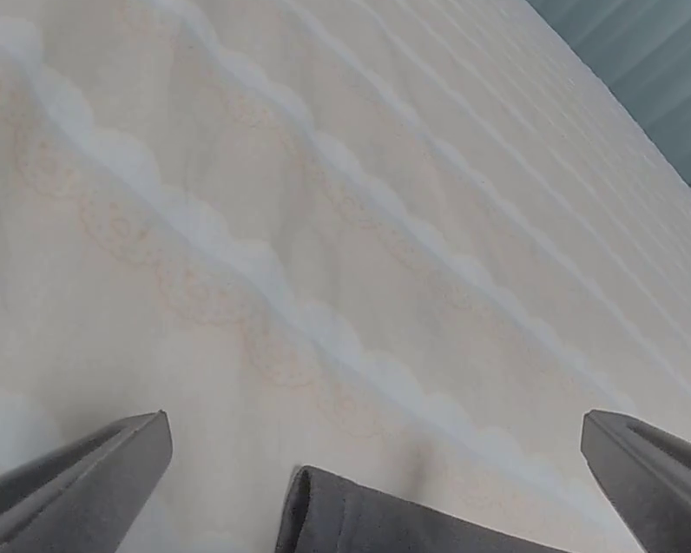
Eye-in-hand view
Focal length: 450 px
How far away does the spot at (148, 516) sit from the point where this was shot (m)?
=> Approximately 0.096 meters.
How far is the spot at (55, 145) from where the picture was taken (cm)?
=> Approximately 11.8 centimeters.
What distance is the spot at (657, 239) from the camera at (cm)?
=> Approximately 49.3 centimeters.
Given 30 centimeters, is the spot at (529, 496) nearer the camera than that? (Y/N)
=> Y.
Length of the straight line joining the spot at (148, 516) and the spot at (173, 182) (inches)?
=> Approximately 3.8 inches.
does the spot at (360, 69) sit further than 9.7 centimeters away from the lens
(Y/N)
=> Y.
